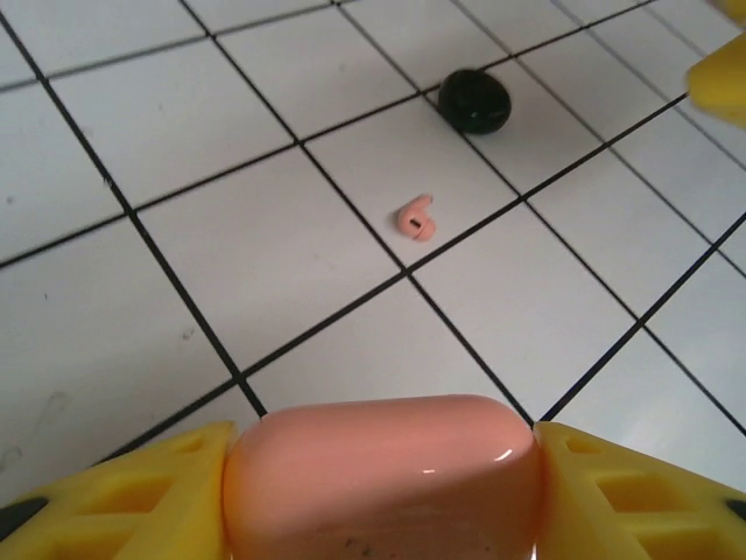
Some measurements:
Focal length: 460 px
Q1. Based on this photo, what's the distance between the pink earbud at 416,217 and the pink charging case at 386,466 (mm)?
A1. about 183 millimetres

Q2. What would you say the width of the pink earbud at 416,217 is (mm)?
A2. about 20 millimetres

Q3. Find the distance between the pink charging case at 386,466 and the camera. (Unit: mm)
A3. about 76 millimetres

